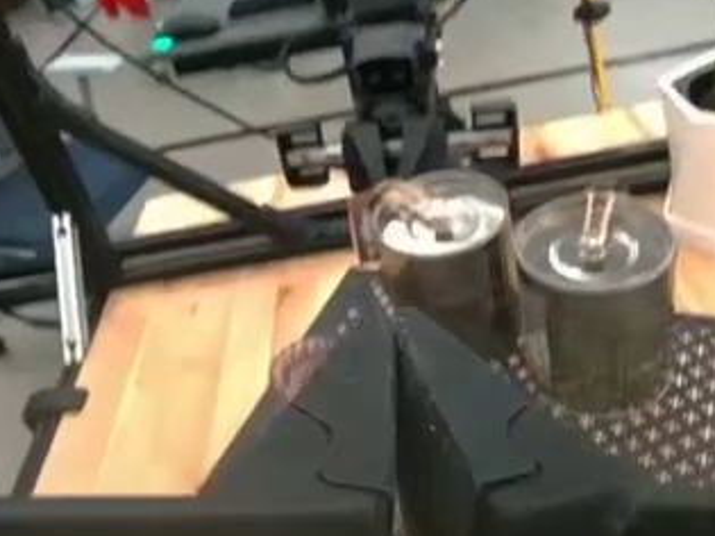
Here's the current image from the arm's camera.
1. Q: distance between the surface at (530, 428) and the surface at (184, 462) in centimetres? Leave out the unit.
57.6
2. How far into the scene is the surface at (371, 387), counting from the camera in centimetres? Leave out the unit.
7.9
3. Tell me the distance from the camera to the surface at (441, 425). Report lengths in centimetres. Leave out the unit.
7.6
4. Could you tell me how far apart the surface at (60, 176) and the surface at (441, 425) really are in centimetres? Leave out the unit.
72.7
5. What's the distance to the surface at (184, 462) from the camera position in centimetres? Leave out the unit.
60.7
6. From the camera, how far is the surface at (60, 176) in centimetres? Leave out the unit.
72.5
